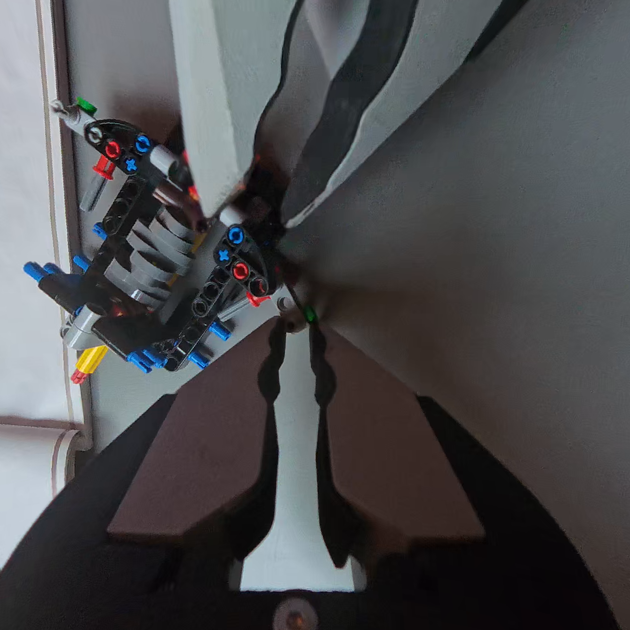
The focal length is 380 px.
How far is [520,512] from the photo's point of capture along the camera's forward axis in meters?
0.066

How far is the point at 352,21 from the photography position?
11.5 cm

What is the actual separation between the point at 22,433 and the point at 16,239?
0.287 feet

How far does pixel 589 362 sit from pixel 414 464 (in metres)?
0.107

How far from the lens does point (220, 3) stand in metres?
0.074

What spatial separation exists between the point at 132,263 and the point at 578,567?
14.2 centimetres

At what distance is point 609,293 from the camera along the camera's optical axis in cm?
14.2

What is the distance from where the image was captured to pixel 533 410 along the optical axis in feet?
0.477

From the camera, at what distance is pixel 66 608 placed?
48 mm

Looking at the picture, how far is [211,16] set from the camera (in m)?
0.075

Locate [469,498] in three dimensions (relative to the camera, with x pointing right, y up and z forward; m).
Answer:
(0.029, -0.035, 0.068)

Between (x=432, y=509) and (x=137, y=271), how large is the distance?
119 mm

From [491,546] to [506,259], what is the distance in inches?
4.41

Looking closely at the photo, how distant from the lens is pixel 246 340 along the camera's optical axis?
11.6 centimetres

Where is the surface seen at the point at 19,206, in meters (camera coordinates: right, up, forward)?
(-0.130, 0.045, 0.168)

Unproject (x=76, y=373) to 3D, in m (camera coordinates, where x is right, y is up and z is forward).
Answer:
(-0.100, -0.026, 0.153)

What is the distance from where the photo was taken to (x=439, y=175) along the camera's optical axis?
14.9 centimetres
